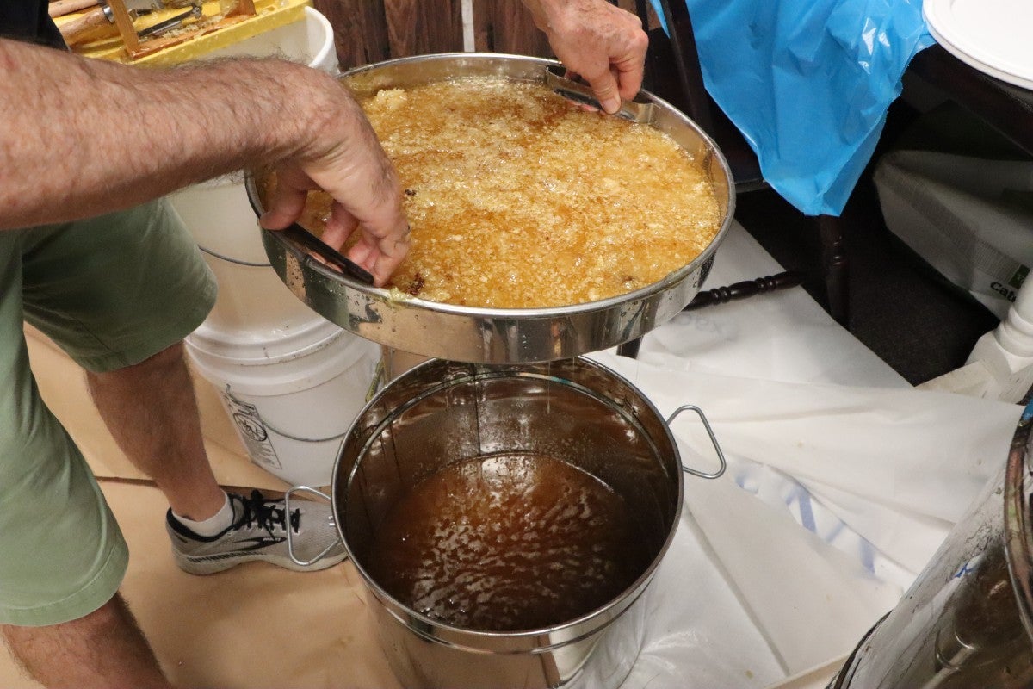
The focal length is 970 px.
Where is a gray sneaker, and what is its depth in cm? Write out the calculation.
Position in the image: (260, 536)
Edge pixels: (174, 544), (335, 530)
Size in the image = sqrt((335 - 174)^2 + (544 - 530)^2) = 162 px
Actual size ≈ 26.7 cm
Depth = focal length * actual size / size in the image = 970 * 26.7 / 162 = 159.9 cm
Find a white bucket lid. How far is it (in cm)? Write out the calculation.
Position in the image: (279, 364)
Edge pixels: (192, 363), (376, 358)
Size in the image = sqrt((376 - 192)^2 + (363 - 358)^2) = 184 px
Actual size ≈ 28.5 cm
Depth = focal length * actual size / size in the image = 970 * 28.5 / 184 = 150.2 cm
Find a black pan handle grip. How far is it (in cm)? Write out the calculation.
Position in the image: (325, 252)
Edge pixels: (273, 229), (372, 281)
Size in the image = sqrt((372 - 273)^2 + (281 - 229)^2) = 112 px
Actual size ≈ 11.3 cm
Depth = focal length * actual size / size in the image = 970 * 11.3 / 112 = 97.9 cm
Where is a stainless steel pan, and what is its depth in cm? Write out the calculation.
Position in the image: (485, 321)
Edge pixels: (275, 268), (721, 238)
Size in the image = sqrt((721 - 275)^2 + (268 - 238)^2) = 447 px
Actual size ≈ 45.3 cm
Depth = focal length * actual size / size in the image = 970 * 45.3 / 447 = 98.3 cm
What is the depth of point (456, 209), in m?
1.103
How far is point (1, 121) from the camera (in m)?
0.767
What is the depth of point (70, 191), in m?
0.808
